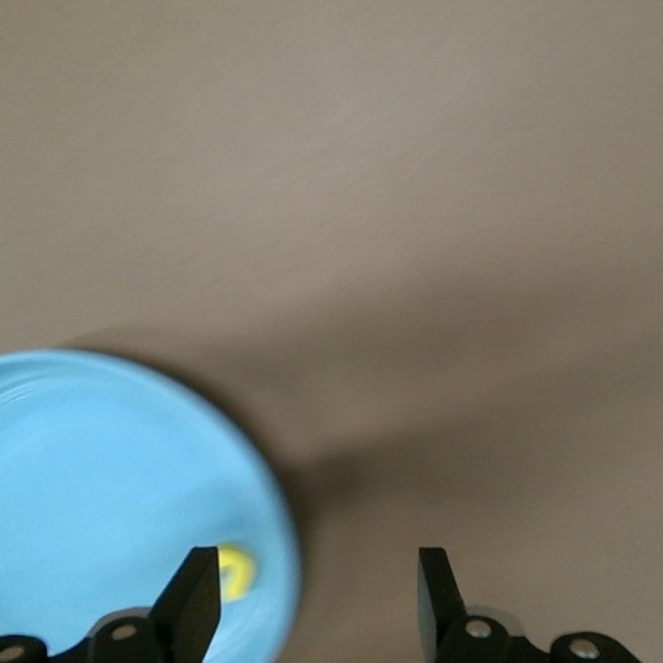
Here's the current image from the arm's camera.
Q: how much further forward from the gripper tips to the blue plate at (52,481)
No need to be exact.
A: Approx. 0.11 meters.
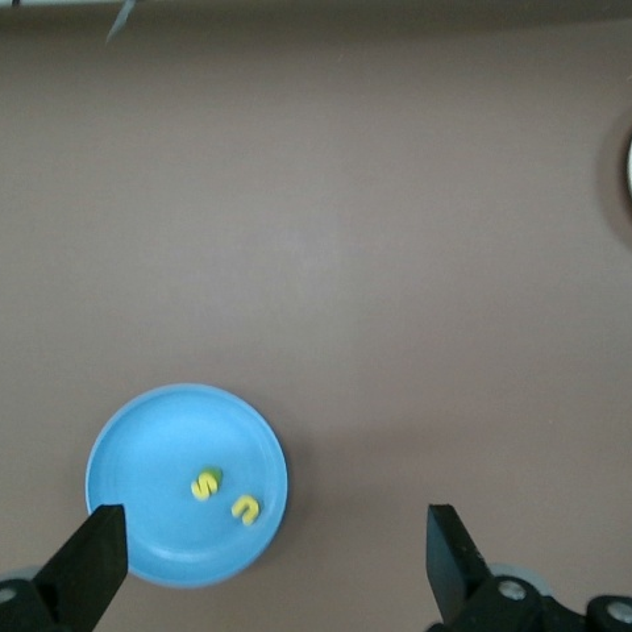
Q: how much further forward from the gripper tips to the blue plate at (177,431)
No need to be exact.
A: Approx. 0.35 meters.
